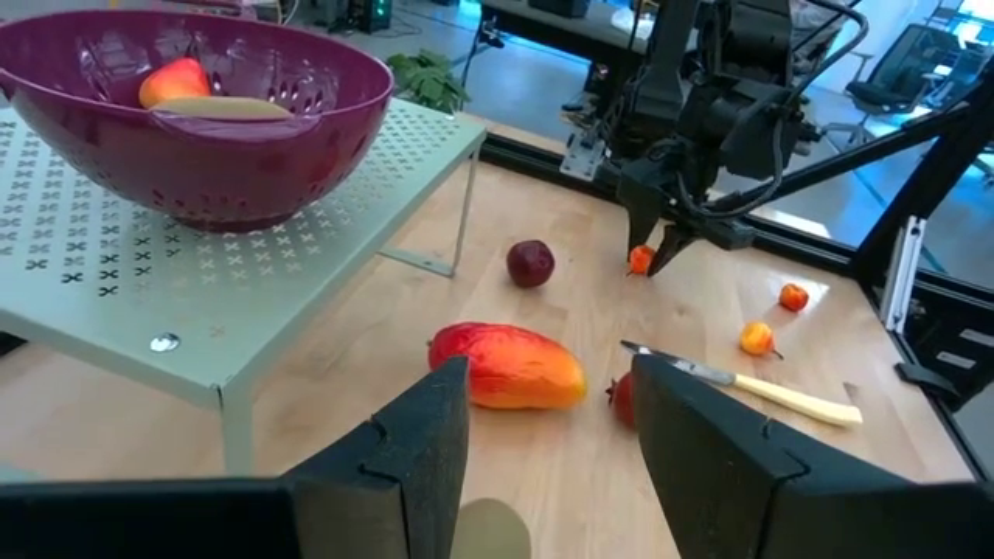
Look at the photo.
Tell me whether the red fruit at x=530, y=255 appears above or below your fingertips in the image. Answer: above
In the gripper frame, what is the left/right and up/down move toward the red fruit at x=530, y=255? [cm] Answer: 1.7 cm to the right / 8.4 cm down
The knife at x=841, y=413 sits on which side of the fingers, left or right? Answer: right
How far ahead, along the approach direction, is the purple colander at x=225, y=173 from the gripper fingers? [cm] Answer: roughly 8.4 cm
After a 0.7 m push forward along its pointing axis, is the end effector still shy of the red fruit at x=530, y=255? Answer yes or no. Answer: no
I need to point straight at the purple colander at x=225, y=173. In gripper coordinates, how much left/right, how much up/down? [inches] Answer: 4.3 in to the left / 1.3 in up
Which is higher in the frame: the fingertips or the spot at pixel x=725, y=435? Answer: the fingertips
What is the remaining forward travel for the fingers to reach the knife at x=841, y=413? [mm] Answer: roughly 273 mm
